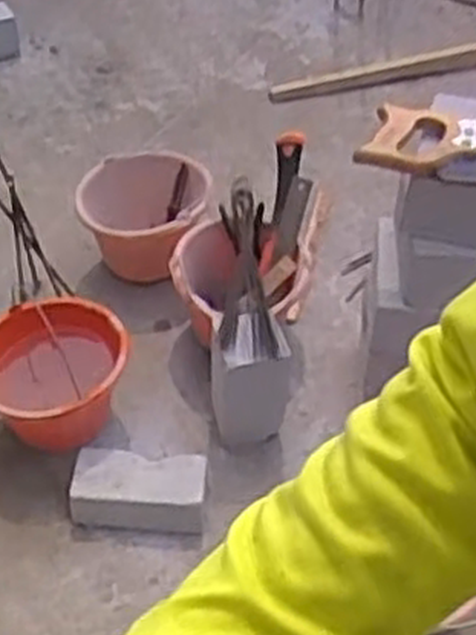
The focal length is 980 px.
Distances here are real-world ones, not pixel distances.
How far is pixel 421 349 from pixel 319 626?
0.387ft

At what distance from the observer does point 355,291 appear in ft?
6.095

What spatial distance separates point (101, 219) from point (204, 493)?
0.566m

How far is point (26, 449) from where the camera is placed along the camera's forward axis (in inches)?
62.03

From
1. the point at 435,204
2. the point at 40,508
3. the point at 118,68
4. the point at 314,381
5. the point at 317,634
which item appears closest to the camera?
the point at 317,634

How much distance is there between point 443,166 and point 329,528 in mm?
948

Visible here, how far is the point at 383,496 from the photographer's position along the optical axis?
0.387 metres

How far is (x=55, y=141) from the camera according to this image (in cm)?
218.7

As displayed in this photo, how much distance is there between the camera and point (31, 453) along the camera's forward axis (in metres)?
1.572

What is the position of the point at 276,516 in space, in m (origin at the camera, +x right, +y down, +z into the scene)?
(0.015, 0.083, 0.410)

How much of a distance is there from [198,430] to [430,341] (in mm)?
1203

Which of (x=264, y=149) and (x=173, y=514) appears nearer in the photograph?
(x=173, y=514)

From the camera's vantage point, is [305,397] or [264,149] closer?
[305,397]

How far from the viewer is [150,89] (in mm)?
2333

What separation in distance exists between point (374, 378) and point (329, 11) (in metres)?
1.373

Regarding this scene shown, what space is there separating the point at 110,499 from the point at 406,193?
0.613m

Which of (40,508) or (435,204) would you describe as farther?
(40,508)

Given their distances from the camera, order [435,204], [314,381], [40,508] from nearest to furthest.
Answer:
[435,204], [40,508], [314,381]

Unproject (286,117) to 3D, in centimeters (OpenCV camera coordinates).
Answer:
(10.8, -45.3, 223.6)

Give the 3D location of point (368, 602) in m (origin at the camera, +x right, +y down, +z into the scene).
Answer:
(0.050, 0.112, 0.391)

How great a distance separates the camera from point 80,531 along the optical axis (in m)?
1.482

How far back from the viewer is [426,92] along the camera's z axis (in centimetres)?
231.9

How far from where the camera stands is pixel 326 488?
1.315 feet
